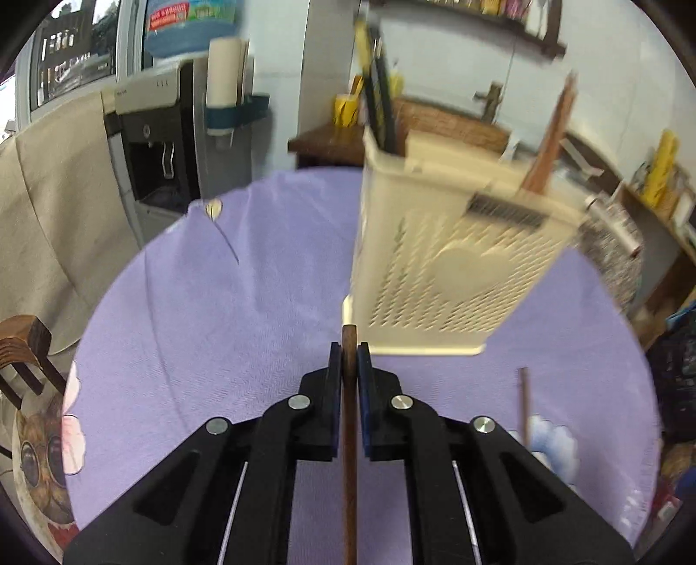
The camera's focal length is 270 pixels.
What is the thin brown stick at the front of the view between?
The two black gripper jaws

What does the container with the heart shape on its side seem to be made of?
It seems to be made of plastic.

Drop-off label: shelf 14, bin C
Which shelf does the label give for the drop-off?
Shelf 14

The surface at 470,113 and the cream perforated utensil holder at pixel 448,278: distance? Answer in a sentence.
Going straight from the surface at 470,113 to the cream perforated utensil holder at pixel 448,278 covers 985 mm.

Which of the surface at 470,113 and the cream perforated utensil holder at pixel 448,278 is at the front, depth-wise? Answer in a sentence.
Of the surface at 470,113 and the cream perforated utensil holder at pixel 448,278, the shallower in depth is the cream perforated utensil holder at pixel 448,278.

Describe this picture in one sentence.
A black gripper holds a thin brown stick over a table with a purple cloth, where a cream basket with holes in it holds some long items, in what looks like a kitchen.

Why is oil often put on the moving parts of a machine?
Oil reduces friction, so the parts move smoothly and wear out more slowly.

